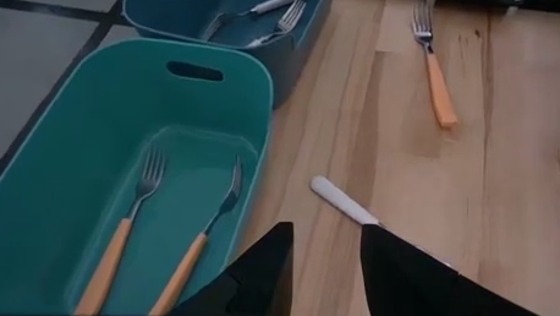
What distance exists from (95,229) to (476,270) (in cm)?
37.3

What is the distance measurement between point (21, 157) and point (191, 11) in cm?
28.5

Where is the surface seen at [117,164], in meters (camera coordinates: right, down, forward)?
(-0.173, 0.008, 0.431)

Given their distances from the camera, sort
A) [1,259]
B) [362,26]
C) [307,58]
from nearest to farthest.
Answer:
1. [1,259]
2. [307,58]
3. [362,26]

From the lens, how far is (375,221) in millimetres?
385

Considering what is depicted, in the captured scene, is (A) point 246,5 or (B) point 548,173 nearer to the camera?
(B) point 548,173

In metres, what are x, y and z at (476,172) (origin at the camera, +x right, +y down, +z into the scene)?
(0.209, 0.015, 0.411)

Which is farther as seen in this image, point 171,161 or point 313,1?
point 313,1

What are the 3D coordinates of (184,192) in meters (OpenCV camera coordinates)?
(-0.102, 0.037, 0.426)

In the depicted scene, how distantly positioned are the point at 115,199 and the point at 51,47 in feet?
5.848

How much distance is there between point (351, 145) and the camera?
44.3 centimetres

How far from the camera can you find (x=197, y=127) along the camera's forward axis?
46.1 centimetres

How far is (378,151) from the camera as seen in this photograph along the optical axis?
1.427 ft

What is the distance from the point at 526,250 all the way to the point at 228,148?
322 mm

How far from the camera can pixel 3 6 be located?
207.3 centimetres

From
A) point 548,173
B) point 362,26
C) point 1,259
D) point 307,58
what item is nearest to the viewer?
point 1,259

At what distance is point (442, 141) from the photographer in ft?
1.424

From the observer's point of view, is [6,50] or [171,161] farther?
[6,50]

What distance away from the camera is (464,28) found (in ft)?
1.718

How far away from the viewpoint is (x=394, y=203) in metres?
0.400

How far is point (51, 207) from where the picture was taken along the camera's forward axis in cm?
35.8

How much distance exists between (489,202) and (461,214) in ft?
0.109
